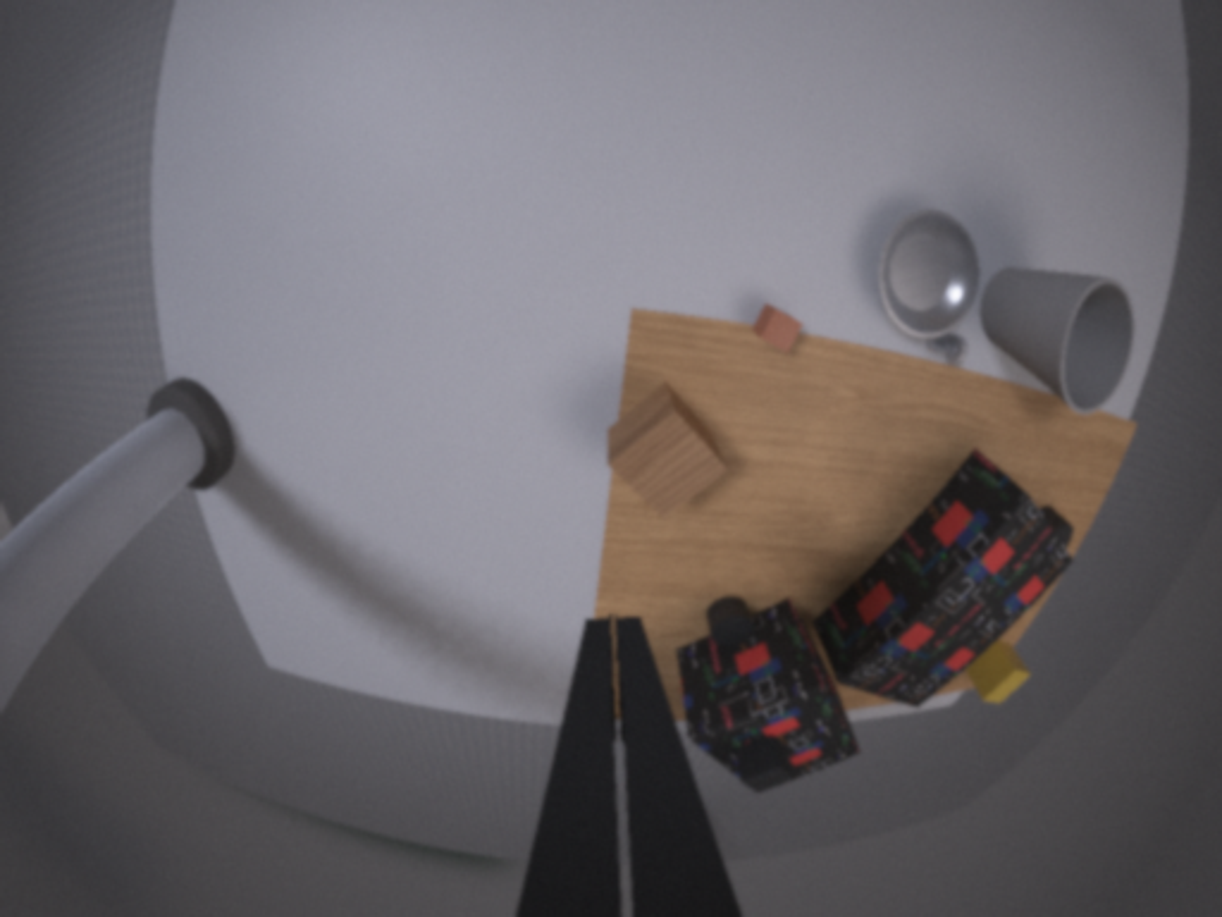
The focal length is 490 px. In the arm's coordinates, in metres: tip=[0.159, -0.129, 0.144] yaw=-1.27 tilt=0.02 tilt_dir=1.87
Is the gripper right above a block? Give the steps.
Block: pixel (664, 450)
Where the gripper would land: (608, 382)
Gap right in the picture ≈ 0.029 m
Gap up in the picture ≈ -0.022 m
Picture right, in the arm's axes = (cos(yaw), sin(yaw)) = (cos(-1.27), sin(-1.27)) = (0.296, -0.955)
Picture up, in the arm's axes = (-sin(yaw), cos(yaw)) = (0.955, 0.296)
Move = gap right * picture right + gap up * picture up = 0.029 * (0.296, -0.955) + (-0.022) * (0.955, 0.296) = (-0.012, -0.034) m
Goal = tip + move = (0.159, -0.129) + (-0.012, -0.034) = (0.147, -0.163) m
Length of the move = sqrt((-0.012)^2 + (-0.034)^2) = 0.036 m
Lined up (within 0.02 m)? 0.036 >= 0.02, so no
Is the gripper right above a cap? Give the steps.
Cap: pixel (729, 619)
Where the gripper would land: (608, 382)
Gap right in the picture ≈ 0.085 m
Gap up in the picture ≈ -0.178 m
Picture right, in the arm's axes = (cos(yaw), sin(yaw)) = (cos(-1.27), sin(-1.27)) = (0.296, -0.955)
Picture up, in the arm's axes = (-sin(yaw), cos(yaw)) = (0.955, 0.296)
Move = gap right * picture right + gap up * picture up = 0.085 * (0.296, -0.955) + (-0.178) * (0.955, 0.296) = (-0.145, -0.134) m
Goal = tip + move = (0.159, -0.129) + (-0.145, -0.134) = (0.014, -0.263) m
Length of the move = sqrt((-0.145)^2 + (-0.134)^2) = 0.197 m
Lined up (within 0.02 m)? 0.197 >= 0.02, so no
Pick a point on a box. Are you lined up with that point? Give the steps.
Box: pixel (764, 696)
Where the gripper would land: (608, 382)
Gap right in the picture ≈ 0.105 m
Gap up in the picture ≈ -0.203 m
Picture right, in the arm's axes = (cos(yaw), sin(yaw)) = (cos(-1.27), sin(-1.27)) = (0.296, -0.955)
Picture up, in the arm's axes = (-sin(yaw), cos(yaw)) = (0.955, 0.296)
Move = gap right * picture right + gap up * picture up = 0.105 * (0.296, -0.955) + (-0.203) * (0.955, 0.296) = (-0.163, -0.160) m
Goal = tip + move = (0.159, -0.129) + (-0.163, -0.160) = (-0.004, -0.289) m
Length of the move = sqrt((-0.163)^2 + (-0.160)^2) = 0.228 m
Lined up (within 0.02 m)? 0.228 >= 0.02, so no
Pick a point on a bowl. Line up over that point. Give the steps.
Bowl: pixel (929, 273)
Where the gripper would land: (608, 382)
Gap right in the picture ≈ 0.201 m
Gap up in the picture ≈ 0.074 m
Picture right, in the arm's axes = (cos(yaw), sin(yaw)) = (cos(-1.27), sin(-1.27)) = (0.296, -0.955)
Picture up, in the arm's axes = (-sin(yaw), cos(yaw)) = (0.955, 0.296)
Move = gap right * picture right + gap up * picture up = 0.201 * (0.296, -0.955) + 0.074 * (0.955, 0.296) = (0.130, -0.170) m
Goal = tip + move = (0.159, -0.129) + (0.130, -0.170) = (0.289, -0.299) m
Length of the move = sqrt(0.130^2 + (-0.170)^2) = 0.214 m
Lined up already (within 0.02 m)? 0.214 >= 0.02, so no
